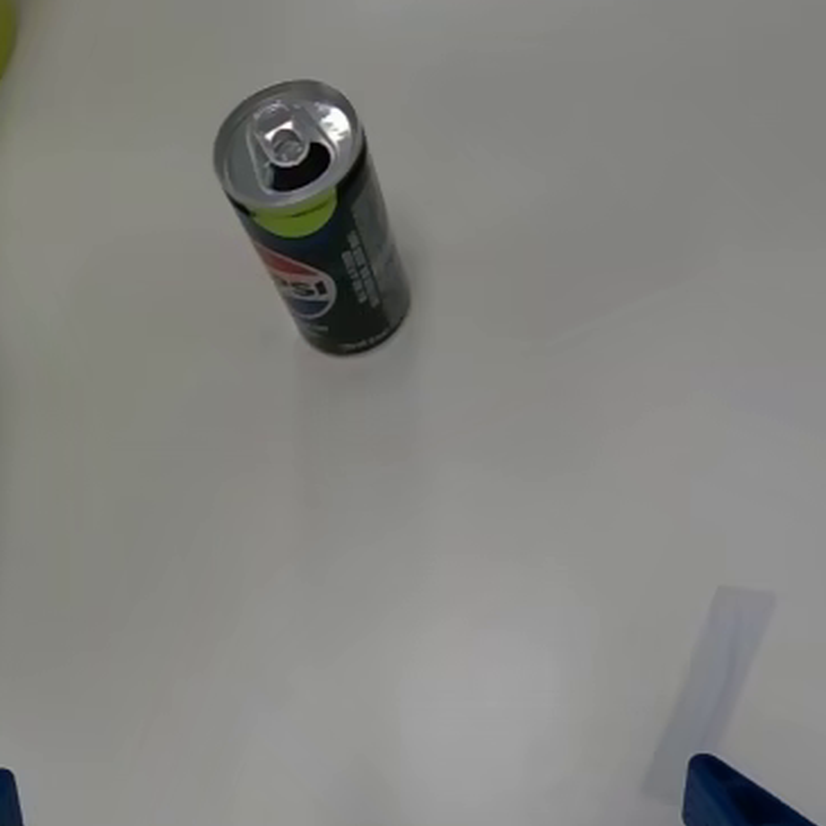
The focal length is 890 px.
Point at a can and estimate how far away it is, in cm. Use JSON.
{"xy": [306, 184], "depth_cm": 29.5}
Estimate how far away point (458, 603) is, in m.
0.346
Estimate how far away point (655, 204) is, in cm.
37.7
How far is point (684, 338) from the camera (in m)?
0.357
